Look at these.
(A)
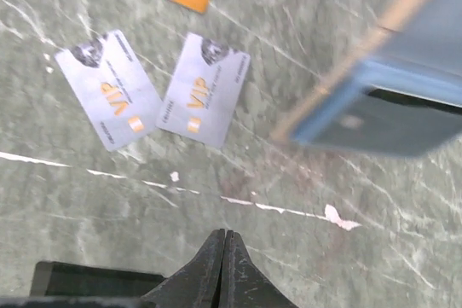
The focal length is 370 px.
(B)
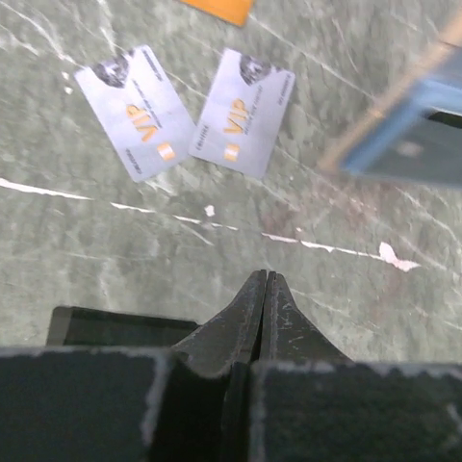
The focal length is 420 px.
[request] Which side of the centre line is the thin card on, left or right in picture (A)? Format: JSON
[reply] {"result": "left"}
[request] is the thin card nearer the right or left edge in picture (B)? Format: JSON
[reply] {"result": "left"}
